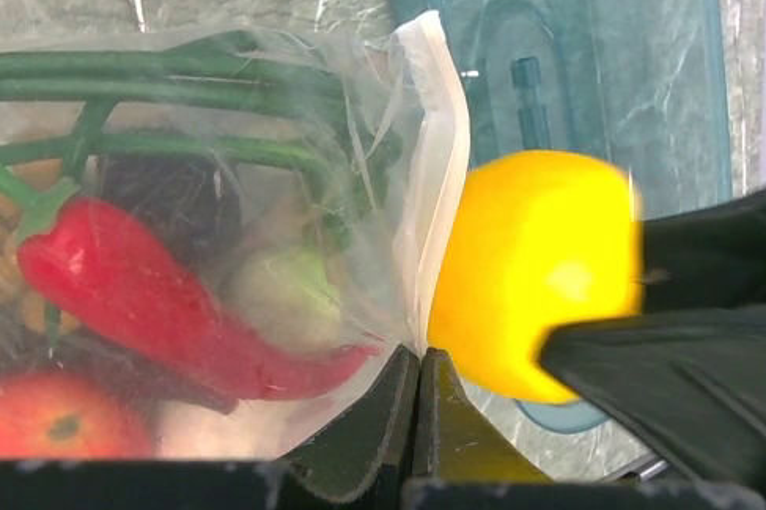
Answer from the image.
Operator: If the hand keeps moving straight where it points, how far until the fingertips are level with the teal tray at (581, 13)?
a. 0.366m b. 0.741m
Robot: a. 0.366m
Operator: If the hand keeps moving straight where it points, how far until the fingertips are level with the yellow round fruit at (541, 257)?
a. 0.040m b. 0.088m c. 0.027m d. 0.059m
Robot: c. 0.027m
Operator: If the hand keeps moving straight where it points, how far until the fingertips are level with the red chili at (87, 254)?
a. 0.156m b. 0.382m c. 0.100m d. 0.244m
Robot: c. 0.100m
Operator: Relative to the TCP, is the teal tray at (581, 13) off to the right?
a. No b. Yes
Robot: b. Yes
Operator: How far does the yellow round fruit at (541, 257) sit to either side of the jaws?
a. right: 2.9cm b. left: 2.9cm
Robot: a. right: 2.9cm
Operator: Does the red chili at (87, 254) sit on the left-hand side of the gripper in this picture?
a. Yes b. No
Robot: a. Yes
